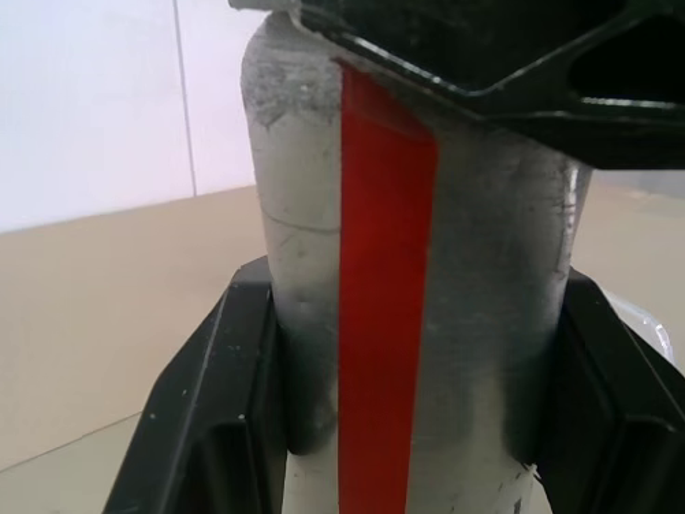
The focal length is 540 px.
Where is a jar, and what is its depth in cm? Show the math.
Location: (413, 317)
Endpoints: (267, 243), (577, 216)
Apparent span = sqrt((577 - 267)^2 + (243 - 216)^2) = 311 px
Actual span ≈ 3.8 cm
Depth = focal length * actual span / apparent span = 540 * 3.8 / 311 = 6.6 cm
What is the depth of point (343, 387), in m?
0.068
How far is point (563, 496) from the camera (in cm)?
7.0
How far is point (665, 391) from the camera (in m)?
0.063
